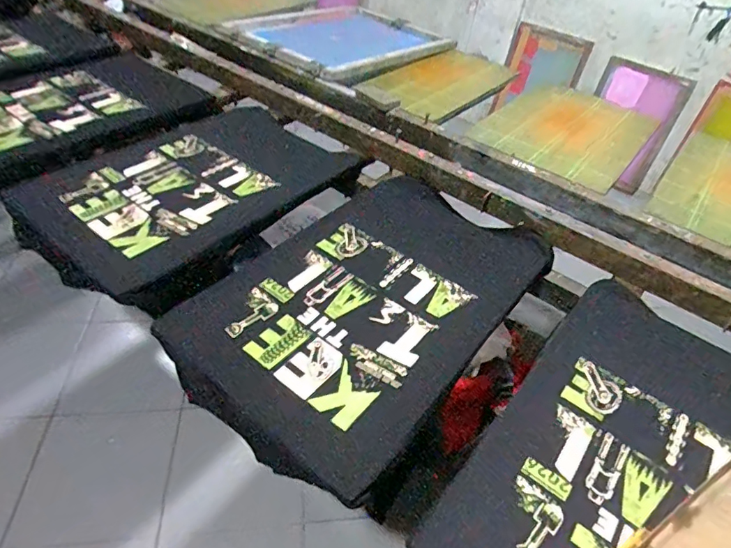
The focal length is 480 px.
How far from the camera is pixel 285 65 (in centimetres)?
151.2

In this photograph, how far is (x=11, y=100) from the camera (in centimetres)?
118.7

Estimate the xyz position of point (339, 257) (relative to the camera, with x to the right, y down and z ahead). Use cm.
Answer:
(-4.8, -3.0, 88.1)

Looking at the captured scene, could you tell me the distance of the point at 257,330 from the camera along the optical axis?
73.5 cm

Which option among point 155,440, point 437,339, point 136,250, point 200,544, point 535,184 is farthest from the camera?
point 155,440

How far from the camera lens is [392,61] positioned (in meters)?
1.521

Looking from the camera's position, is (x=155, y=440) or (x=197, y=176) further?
(x=155, y=440)

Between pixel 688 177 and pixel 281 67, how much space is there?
3.940 feet

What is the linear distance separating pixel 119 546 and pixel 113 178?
110.5 cm

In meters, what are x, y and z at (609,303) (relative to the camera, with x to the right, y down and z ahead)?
(0.477, 0.058, 0.936)

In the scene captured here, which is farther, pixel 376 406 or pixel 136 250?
pixel 136 250

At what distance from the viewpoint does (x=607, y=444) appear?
65.3cm

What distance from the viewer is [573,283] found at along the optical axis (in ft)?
3.161

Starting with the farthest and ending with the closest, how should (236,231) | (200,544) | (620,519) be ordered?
(200,544) > (236,231) > (620,519)

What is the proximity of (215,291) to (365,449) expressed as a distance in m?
0.467

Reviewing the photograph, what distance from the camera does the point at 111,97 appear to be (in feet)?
4.101

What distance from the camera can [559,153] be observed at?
4.172ft

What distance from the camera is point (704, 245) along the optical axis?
3.133 feet

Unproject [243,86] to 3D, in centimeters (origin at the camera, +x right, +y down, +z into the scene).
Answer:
(-34.9, -53.7, 137.3)

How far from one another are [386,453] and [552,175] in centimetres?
77.0

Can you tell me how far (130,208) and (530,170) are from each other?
862 millimetres

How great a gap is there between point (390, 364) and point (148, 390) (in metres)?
1.322

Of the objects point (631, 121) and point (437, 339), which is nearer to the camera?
point (437, 339)
